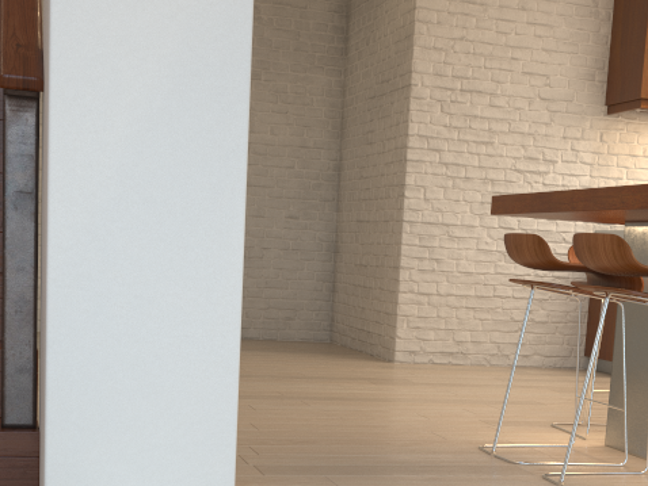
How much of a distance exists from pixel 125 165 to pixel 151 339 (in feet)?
1.30

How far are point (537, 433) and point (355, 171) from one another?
417 centimetres

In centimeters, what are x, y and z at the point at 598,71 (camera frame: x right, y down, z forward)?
(176, -108, 779)

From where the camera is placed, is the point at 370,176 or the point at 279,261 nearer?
the point at 370,176

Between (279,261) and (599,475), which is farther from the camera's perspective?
(279,261)

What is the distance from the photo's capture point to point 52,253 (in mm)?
2742

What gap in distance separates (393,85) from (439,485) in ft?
15.4

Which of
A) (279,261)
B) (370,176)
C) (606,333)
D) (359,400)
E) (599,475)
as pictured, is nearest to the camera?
(599,475)

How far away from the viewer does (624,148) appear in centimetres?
784

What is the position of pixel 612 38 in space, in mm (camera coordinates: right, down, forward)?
(1841, -1284, 7792)

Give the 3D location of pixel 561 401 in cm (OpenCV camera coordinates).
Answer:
(119, 78, 582)

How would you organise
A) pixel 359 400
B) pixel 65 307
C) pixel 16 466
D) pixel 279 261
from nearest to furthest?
1. pixel 65 307
2. pixel 16 466
3. pixel 359 400
4. pixel 279 261

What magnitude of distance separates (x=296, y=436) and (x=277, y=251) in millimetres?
4665

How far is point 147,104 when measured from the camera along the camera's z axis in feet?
9.17

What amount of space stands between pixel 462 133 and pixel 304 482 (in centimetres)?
450

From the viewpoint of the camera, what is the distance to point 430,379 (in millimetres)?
6547

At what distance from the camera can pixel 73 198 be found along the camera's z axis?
275 centimetres

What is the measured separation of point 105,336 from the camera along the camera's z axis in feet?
9.09

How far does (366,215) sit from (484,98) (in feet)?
3.89

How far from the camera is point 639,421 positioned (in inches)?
164

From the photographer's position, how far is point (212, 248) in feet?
9.30

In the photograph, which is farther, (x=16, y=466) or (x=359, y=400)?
(x=359, y=400)

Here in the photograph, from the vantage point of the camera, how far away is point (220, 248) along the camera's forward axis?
9.31 feet
